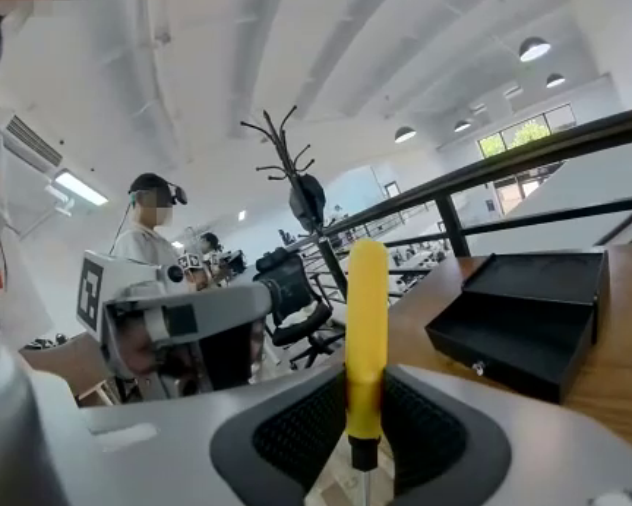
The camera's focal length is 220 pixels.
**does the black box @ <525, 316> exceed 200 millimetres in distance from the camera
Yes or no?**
yes

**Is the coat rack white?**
No, the coat rack is dark.

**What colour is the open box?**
Black.

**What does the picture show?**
A gripper holds a yellow-handled screwdriver in a bright white room, with an open black box on a wooden surface to the right and a person wearing a dark cap and headset to the left.

